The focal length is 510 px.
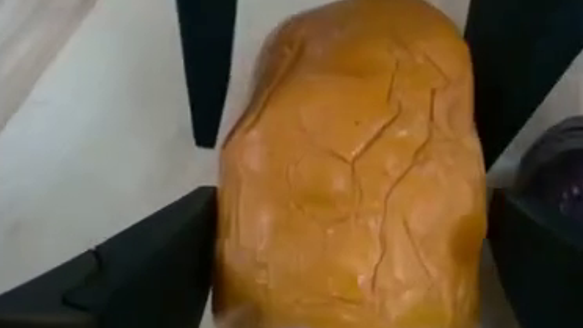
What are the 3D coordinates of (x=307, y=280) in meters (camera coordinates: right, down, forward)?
(0.003, 0.018, 0.081)

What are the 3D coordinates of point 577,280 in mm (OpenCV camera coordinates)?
(43, 17, 77)

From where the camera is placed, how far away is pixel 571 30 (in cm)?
9.7

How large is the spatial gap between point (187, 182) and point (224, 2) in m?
0.066

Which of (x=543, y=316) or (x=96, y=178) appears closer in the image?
(x=543, y=316)

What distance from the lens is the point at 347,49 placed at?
0.302ft

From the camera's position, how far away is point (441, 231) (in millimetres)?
83

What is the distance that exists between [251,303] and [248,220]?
0.043ft

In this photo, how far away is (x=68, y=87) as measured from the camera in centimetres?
15.0

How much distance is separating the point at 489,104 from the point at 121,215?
0.096 meters

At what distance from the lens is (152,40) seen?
15.5 cm

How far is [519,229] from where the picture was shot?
9.3 cm

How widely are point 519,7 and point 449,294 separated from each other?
64mm

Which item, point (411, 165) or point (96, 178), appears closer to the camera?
point (411, 165)

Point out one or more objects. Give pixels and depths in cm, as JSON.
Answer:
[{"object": "fruit", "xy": [347, 182], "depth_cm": 8.3}]

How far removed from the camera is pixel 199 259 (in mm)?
94

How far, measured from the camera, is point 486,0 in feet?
0.384

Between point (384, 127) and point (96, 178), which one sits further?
point (96, 178)
